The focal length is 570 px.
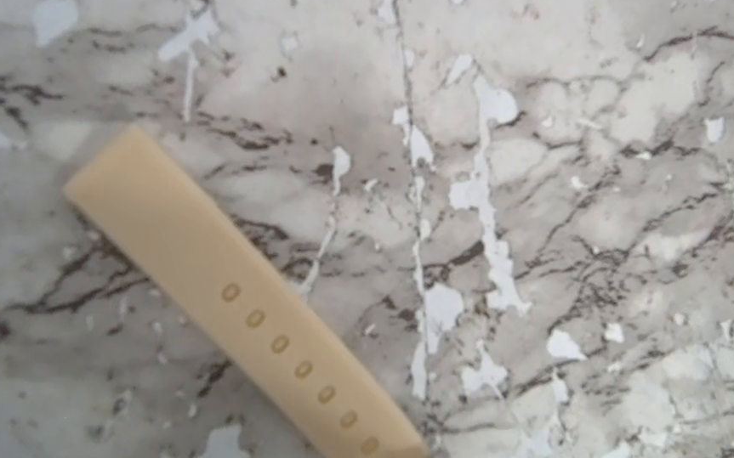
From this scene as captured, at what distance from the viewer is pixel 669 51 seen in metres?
0.127

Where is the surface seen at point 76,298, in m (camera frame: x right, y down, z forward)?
(-0.041, 0.009, 0.083)

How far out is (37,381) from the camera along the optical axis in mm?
82

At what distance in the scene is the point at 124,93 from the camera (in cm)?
8.5

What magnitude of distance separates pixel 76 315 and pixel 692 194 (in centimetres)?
12.6

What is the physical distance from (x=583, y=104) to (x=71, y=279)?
9.8cm

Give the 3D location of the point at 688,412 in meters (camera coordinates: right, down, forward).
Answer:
(0.072, 0.038, 0.128)

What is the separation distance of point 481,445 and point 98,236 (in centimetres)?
7.4

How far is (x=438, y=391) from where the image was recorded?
0.104 m

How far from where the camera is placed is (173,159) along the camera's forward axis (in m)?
0.088

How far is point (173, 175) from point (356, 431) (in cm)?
4.5

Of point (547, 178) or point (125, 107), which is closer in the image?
point (125, 107)

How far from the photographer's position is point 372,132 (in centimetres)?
10.0

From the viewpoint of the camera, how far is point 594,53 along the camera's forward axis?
4.66 inches

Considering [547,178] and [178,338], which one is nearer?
[178,338]

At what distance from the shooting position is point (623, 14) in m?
0.122

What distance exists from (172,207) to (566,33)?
8.4 centimetres

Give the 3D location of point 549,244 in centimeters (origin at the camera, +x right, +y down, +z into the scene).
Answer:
(3.6, 0.3, 11.4)

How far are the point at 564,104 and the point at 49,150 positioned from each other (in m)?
0.093

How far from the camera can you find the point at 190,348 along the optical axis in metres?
0.089

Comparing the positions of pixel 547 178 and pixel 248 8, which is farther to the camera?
pixel 547 178
